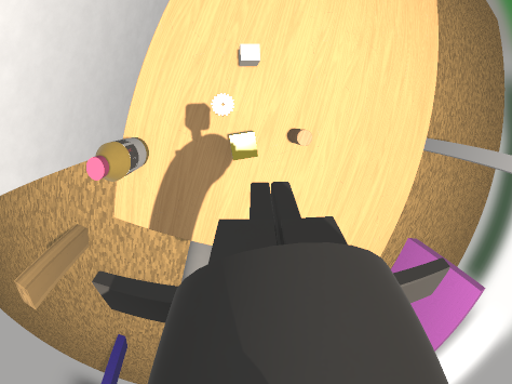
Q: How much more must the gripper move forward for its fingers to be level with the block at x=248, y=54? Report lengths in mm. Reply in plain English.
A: The block at x=248, y=54 lies ahead of the gripper tips, along the gripper axis, by 250 millimeters.
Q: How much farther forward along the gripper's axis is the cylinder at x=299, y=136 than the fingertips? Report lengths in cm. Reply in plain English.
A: Only counting the approach direction, the cylinder at x=299, y=136 is forward of the fingertip plane by 22.3 centimeters.
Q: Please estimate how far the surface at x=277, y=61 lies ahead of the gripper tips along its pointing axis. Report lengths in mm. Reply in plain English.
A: The remaining forward travel before the fingers are even with the surface at x=277, y=61 is 294 millimeters.
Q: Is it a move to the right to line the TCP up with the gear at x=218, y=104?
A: no
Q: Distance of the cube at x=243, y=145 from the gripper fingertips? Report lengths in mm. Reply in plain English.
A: Measured at the fingertips, my distance to the cube at x=243, y=145 is 226 millimeters.
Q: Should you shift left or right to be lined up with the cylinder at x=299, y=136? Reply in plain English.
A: Horizontally, the cylinder at x=299, y=136 is offset from the gripper to the right.
